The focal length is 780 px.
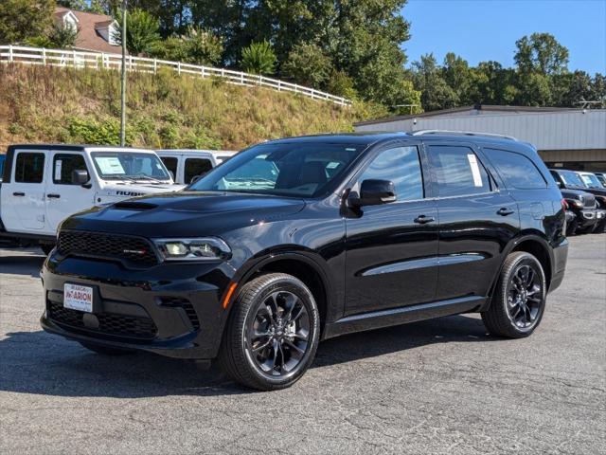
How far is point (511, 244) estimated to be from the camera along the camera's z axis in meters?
7.12

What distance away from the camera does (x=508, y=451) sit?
424 centimetres

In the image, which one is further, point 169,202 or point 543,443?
point 169,202

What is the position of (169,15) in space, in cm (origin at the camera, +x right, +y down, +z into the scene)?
(-1233, -1961, 7206)

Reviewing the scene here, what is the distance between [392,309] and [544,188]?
8.72 ft

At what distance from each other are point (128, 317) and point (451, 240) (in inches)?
111

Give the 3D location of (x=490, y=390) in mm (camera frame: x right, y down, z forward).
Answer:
(1322, 1142, 5469)

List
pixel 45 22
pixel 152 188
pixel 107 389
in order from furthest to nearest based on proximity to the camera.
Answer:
pixel 45 22 > pixel 152 188 > pixel 107 389

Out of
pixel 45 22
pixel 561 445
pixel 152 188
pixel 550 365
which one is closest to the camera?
pixel 561 445

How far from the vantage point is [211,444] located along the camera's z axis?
4.18 meters

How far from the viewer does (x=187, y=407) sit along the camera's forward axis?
15.9 feet

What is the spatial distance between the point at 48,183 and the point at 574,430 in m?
9.71

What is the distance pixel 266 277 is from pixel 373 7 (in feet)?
206

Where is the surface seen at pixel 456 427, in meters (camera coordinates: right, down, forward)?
(0.91, 1.18, 4.62)

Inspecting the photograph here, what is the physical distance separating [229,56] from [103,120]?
31178 millimetres

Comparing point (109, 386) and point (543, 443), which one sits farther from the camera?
point (109, 386)

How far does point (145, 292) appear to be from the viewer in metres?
4.86

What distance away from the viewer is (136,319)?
4973 millimetres

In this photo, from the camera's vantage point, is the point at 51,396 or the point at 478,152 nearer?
the point at 51,396

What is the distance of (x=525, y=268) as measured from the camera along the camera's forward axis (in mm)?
7328

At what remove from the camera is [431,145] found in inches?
261

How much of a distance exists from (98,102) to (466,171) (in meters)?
34.2

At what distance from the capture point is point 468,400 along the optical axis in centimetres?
519
